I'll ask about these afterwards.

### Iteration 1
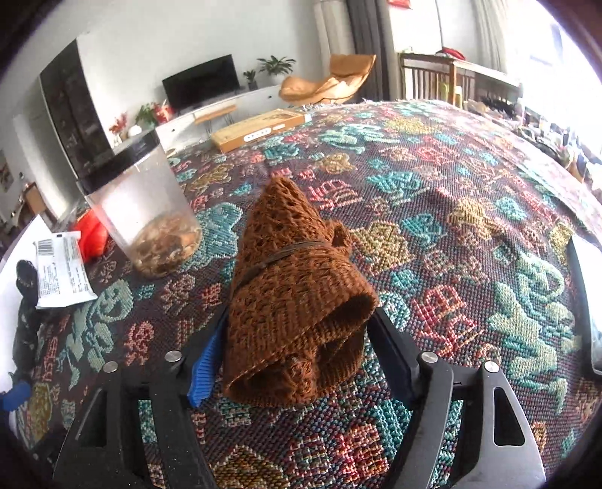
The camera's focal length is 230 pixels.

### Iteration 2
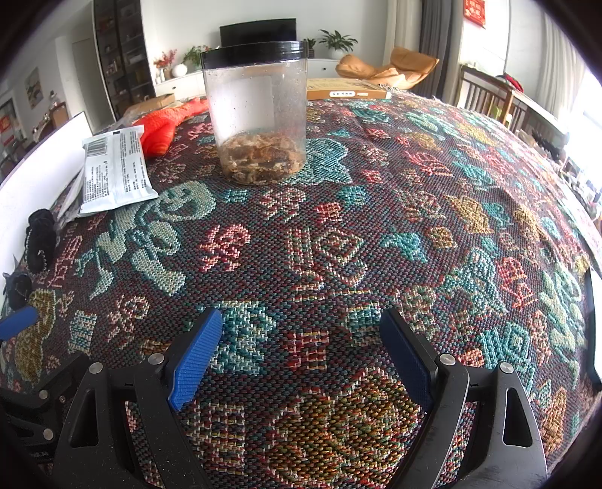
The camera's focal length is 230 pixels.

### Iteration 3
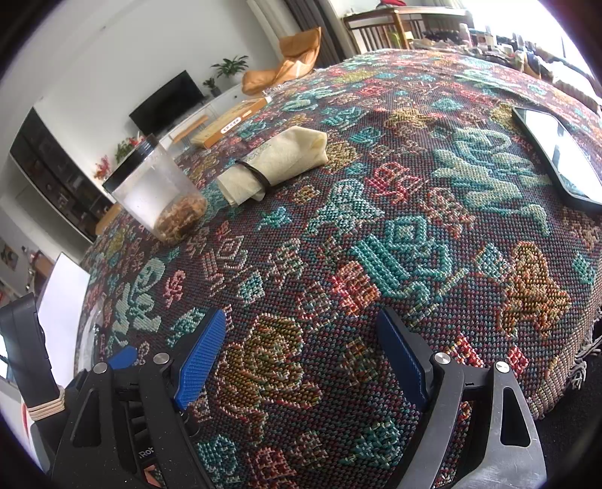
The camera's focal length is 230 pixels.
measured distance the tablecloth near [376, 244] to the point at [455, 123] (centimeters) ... 18
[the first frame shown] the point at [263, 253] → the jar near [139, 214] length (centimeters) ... 13
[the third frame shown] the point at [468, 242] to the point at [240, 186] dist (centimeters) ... 20
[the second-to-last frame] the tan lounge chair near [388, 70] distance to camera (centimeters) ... 131
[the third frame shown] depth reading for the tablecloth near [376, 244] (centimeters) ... 15
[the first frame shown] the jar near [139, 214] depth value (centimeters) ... 16
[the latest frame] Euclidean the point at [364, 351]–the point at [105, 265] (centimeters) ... 51
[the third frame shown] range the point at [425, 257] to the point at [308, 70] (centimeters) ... 215
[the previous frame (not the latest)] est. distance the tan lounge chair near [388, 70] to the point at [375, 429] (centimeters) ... 203
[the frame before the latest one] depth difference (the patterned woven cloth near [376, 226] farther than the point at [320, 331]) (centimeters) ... 5
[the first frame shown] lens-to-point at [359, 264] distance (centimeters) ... 17
